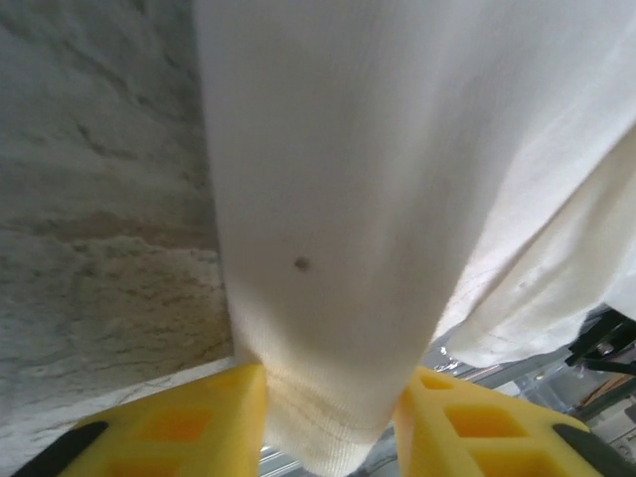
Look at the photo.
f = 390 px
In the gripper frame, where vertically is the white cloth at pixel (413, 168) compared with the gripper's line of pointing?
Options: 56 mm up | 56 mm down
56 mm up
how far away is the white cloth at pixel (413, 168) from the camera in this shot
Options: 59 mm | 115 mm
59 mm
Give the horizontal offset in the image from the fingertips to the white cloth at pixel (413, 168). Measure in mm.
13 mm to the right
